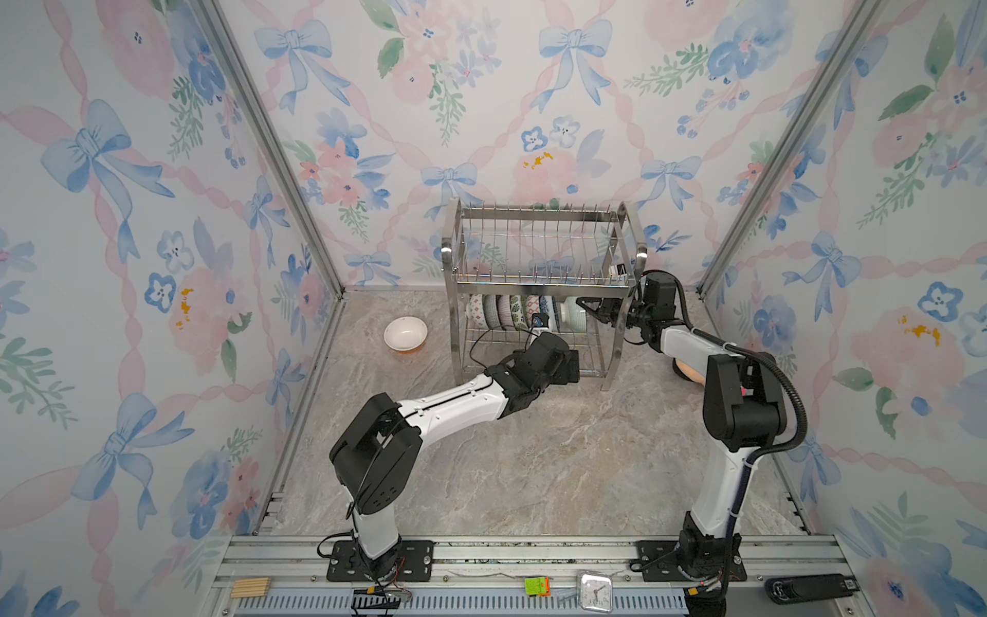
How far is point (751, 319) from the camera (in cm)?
105.3
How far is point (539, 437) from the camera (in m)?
0.920
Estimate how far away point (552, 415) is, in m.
0.959
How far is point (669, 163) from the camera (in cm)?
95.8
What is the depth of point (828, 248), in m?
0.803
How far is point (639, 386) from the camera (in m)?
1.013
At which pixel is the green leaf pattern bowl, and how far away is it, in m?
(516, 307), 1.019 m
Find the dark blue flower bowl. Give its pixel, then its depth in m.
(492, 312), 1.022 m
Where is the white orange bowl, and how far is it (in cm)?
(408, 335), 108.4 cm
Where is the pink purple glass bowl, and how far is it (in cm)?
(506, 320), 102.5 cm
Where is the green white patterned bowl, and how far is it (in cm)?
(477, 319), 102.5 cm
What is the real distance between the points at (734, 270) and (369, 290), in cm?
111.4
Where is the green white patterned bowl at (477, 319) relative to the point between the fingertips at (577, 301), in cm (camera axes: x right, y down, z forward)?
-25.3, 4.4, 7.4
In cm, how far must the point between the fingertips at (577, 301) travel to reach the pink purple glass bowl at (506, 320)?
19.6
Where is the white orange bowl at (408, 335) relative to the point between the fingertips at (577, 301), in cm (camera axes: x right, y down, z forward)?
-45.1, 8.8, 13.3
